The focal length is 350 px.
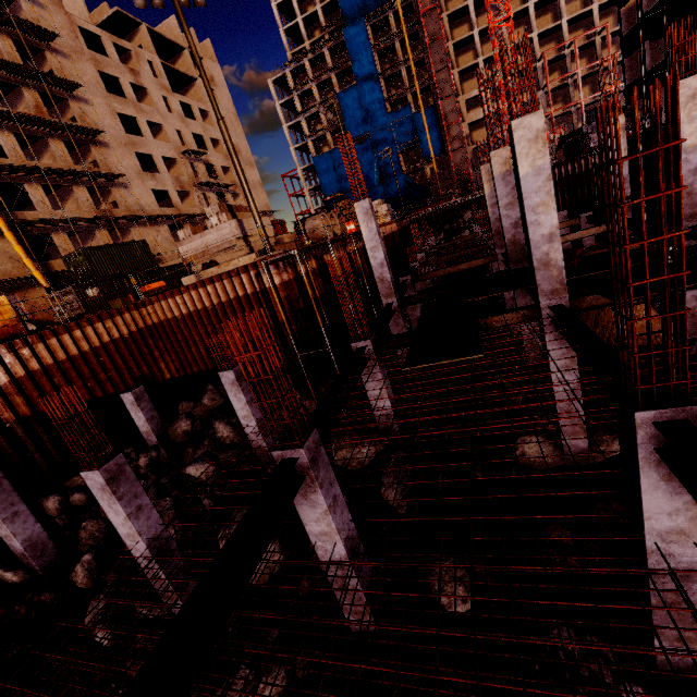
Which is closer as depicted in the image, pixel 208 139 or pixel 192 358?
pixel 192 358

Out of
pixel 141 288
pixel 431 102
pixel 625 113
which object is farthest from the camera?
pixel 431 102

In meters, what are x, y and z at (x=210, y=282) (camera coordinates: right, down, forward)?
(-6.46, -3.09, 16.34)

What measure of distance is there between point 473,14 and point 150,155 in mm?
54171

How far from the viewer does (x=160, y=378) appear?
1778 centimetres

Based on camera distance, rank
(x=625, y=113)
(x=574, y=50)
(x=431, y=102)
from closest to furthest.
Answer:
(x=625, y=113)
(x=574, y=50)
(x=431, y=102)

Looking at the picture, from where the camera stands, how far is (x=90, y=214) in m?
32.7

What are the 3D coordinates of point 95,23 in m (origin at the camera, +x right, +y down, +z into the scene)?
(-30.40, -39.03, 41.84)

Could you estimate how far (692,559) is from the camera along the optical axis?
4473mm

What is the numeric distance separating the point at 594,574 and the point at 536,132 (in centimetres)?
901

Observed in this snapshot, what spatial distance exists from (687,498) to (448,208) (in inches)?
2438

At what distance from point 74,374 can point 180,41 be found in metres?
60.4

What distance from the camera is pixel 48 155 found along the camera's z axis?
31.7 meters

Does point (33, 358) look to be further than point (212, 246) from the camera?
No

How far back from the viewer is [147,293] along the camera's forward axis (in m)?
29.0

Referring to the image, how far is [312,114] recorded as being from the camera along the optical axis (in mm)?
67312

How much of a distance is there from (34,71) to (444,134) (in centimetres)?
5649

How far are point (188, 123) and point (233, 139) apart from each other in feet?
34.7

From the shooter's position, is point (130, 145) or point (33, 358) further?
point (130, 145)

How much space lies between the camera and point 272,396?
600 centimetres

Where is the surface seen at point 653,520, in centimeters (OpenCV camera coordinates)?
(387, 217, 441)

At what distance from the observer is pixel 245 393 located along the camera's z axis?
40.1 feet

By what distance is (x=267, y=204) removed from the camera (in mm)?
63812
